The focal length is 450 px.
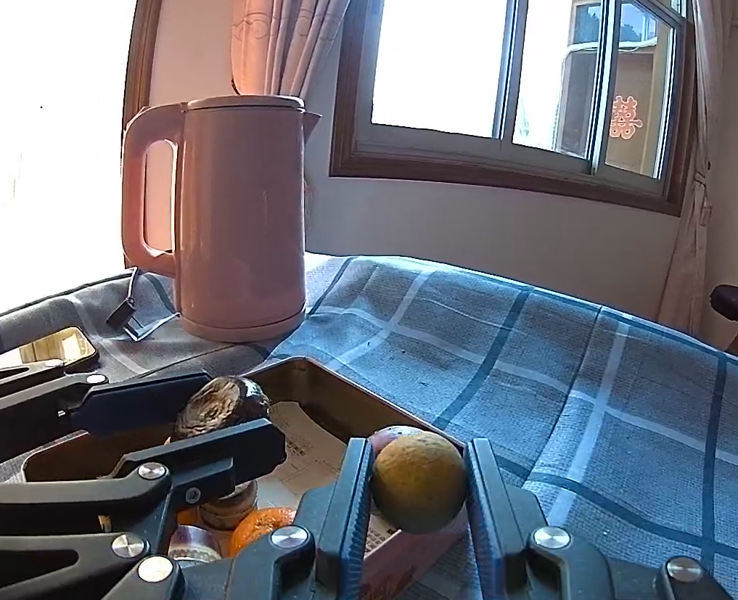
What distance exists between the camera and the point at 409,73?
123.9cm

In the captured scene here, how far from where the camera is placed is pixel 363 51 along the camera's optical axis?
42.35 inches

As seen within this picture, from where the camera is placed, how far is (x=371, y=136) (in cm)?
121.1

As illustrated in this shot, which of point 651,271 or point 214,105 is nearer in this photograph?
point 214,105

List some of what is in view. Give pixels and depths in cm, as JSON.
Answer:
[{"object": "yellow-green round fruit", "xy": [421, 479], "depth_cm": 10.0}, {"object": "dark fruit", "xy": [221, 406], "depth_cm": 14.0}]

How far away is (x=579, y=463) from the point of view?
0.838 ft

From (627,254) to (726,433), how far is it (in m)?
1.80

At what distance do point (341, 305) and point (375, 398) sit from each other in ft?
0.75

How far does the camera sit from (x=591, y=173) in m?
1.65

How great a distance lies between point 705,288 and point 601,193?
3.384 feet

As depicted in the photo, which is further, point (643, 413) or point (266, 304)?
point (266, 304)

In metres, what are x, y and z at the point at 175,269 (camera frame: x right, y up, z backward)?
(-0.196, 0.033, -0.421)

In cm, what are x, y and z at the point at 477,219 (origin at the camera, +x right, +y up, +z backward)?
(34.6, 26.4, -140.1)

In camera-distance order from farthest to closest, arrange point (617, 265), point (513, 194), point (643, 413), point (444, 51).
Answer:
point (617, 265) > point (513, 194) > point (444, 51) > point (643, 413)

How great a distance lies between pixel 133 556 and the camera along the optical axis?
67 millimetres

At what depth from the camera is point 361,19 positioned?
103.4cm

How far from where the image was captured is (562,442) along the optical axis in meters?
0.28
